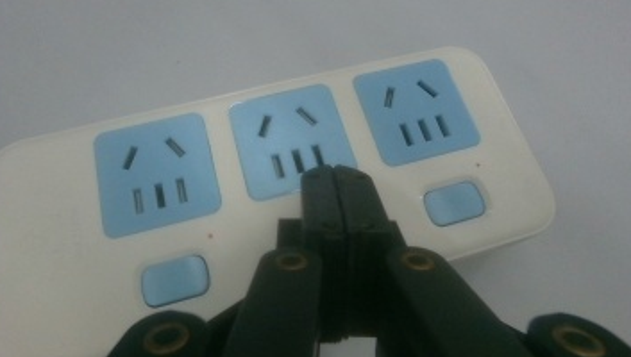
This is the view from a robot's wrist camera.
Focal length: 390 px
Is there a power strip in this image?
Yes
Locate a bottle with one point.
I'd need a view that shows the bottle, and this one doesn't.
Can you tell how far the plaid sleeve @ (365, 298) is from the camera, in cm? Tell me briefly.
I can't spot any plaid sleeve.
